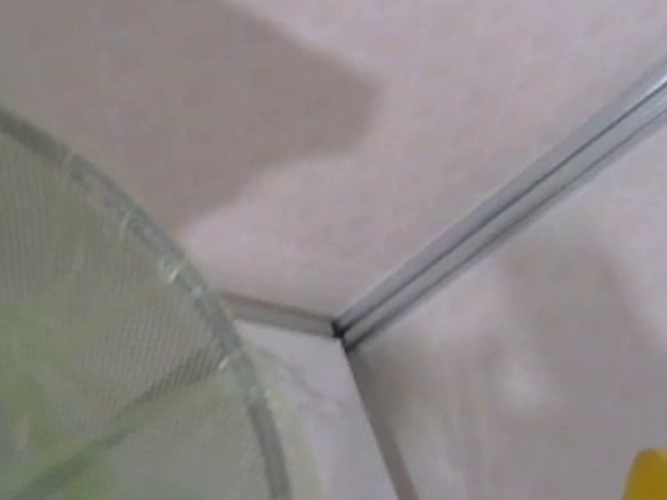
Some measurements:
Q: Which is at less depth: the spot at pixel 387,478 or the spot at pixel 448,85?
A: The spot at pixel 448,85.
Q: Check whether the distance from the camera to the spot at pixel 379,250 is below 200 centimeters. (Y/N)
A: Y.
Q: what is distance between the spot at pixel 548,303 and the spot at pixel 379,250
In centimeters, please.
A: About 17.2 centimeters.
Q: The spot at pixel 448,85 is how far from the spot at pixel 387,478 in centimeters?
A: About 38.5 centimeters.
